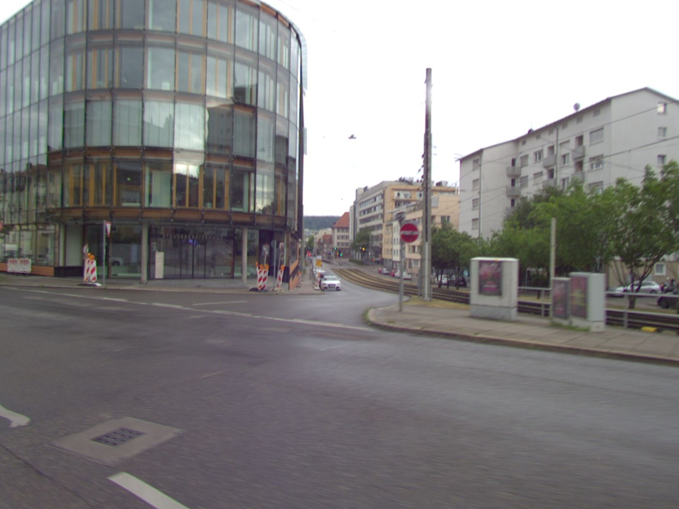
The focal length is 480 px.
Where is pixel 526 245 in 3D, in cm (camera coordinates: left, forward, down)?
(-1285, 3358, -63)

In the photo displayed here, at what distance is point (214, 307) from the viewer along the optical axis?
1517 cm

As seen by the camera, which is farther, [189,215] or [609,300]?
[189,215]

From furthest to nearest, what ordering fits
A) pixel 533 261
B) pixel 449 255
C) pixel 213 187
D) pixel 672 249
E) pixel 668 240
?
pixel 449 255, pixel 533 261, pixel 213 187, pixel 672 249, pixel 668 240

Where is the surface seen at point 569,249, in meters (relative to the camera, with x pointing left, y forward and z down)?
(-12.96, 27.60, -0.30)

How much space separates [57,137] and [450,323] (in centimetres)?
2622

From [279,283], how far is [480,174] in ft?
155

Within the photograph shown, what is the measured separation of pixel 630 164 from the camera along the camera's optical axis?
49759 millimetres

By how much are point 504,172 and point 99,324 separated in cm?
6475

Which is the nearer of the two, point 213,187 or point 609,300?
point 609,300

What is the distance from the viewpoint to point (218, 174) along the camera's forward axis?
1172 inches

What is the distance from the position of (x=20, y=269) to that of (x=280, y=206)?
1681cm

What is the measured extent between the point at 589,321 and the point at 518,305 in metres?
2.18

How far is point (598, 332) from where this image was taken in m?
10.4

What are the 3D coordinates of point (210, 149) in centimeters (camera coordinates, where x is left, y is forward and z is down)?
(899, 3314, -715)

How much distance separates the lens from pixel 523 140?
65831mm

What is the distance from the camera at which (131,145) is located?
25.9 metres

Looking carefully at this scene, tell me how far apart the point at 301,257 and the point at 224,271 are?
134 feet

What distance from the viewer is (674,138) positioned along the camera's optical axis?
50577 millimetres

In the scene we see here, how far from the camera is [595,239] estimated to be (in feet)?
88.3

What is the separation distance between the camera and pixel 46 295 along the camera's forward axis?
63.1 feet

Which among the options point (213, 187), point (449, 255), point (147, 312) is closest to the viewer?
point (147, 312)
